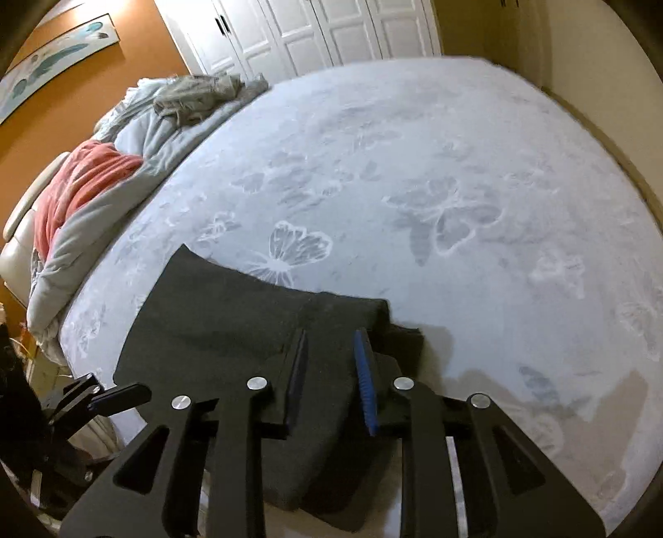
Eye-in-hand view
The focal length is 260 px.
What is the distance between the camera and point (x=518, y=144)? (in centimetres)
31.1cm.
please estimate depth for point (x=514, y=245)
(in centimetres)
21.2cm.
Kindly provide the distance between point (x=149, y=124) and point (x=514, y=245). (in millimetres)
1561mm.
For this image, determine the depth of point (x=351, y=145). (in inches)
16.6in.
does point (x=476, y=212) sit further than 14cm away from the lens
Yes.
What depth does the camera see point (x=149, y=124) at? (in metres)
0.937m.
